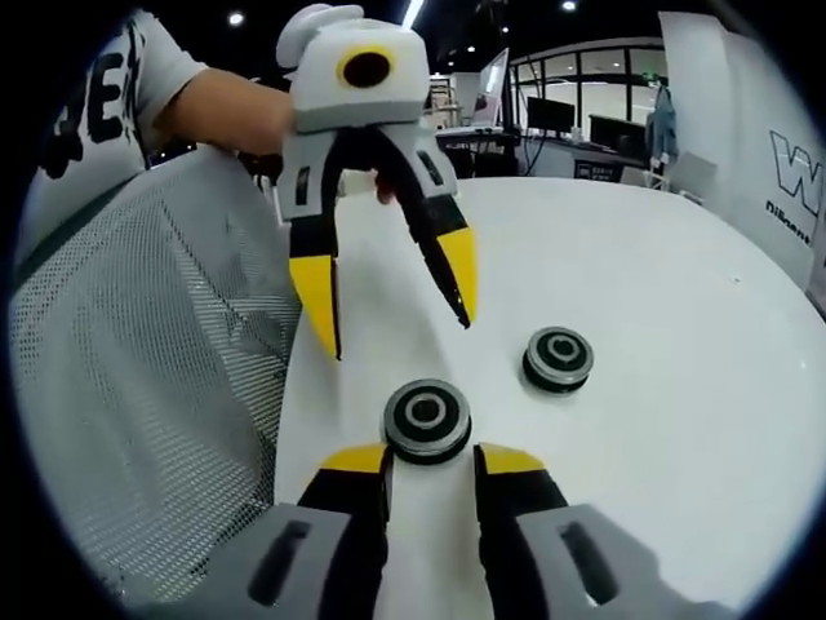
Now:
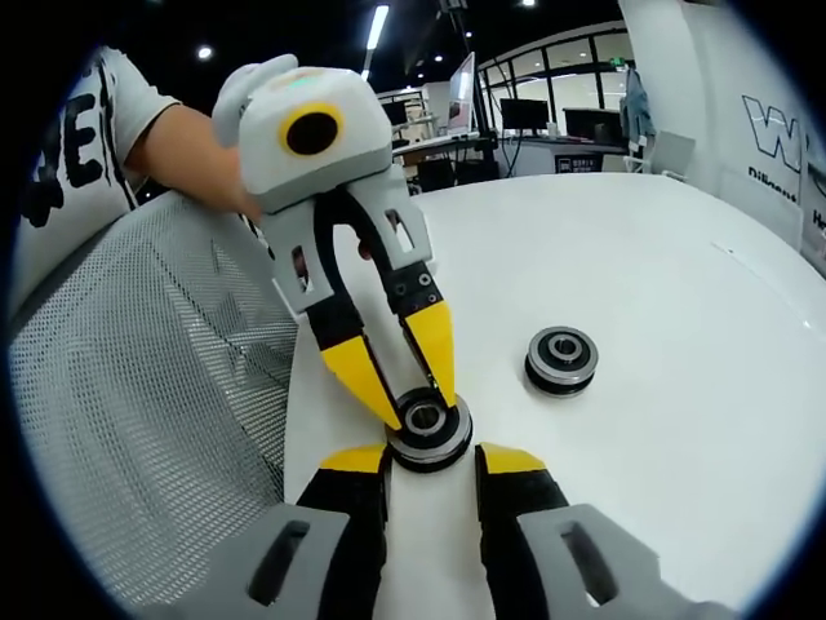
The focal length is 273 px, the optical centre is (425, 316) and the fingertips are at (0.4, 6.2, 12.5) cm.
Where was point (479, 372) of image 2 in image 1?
[478, 365]
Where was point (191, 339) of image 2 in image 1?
[193, 300]
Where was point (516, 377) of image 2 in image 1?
[514, 373]
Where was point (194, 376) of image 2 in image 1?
[193, 338]
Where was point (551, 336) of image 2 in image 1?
[550, 336]
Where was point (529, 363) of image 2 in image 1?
[527, 360]
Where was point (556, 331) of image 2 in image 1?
[556, 331]
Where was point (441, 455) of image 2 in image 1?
[439, 449]
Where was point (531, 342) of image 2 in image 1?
[530, 340]
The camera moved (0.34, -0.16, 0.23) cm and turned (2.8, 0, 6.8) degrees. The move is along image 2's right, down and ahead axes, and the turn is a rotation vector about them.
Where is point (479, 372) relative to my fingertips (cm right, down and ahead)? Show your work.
Match in image 1: (478, 365)
Lens distortion: small
Without the rotation = (478, 365) rotated by (-2.8, 0, -6.8) degrees = (485, 372)
Parallax in x = 485 − 479 = 6 px, too small to triangulate
Depth by eye ≈ 16.1 cm
Right of the camera ≈ 3.3 cm
Down from the camera ≈ 3.4 cm
From the fingertips = (right, down, depth) − fingertips = (3.3, 3.4, 16.1) − (0.4, 6.2, 12.5) = (2.9, -2.8, 3.6) cm
Between the fingers? no
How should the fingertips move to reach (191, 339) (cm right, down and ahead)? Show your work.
Match in image 1: (193, 300)
Lens distortion: too large to triangulate
Depth by eye ≈ 14.1 cm
Right of the camera ≈ -16.7 cm
Down from the camera ≈ 1.6 cm
From the fingertips = (right, down, depth) − fingertips = (-16.7, 1.6, 14.1) − (0.4, 6.2, 12.5) = (-17.1, -4.6, 1.6) cm
Between the fingers? no
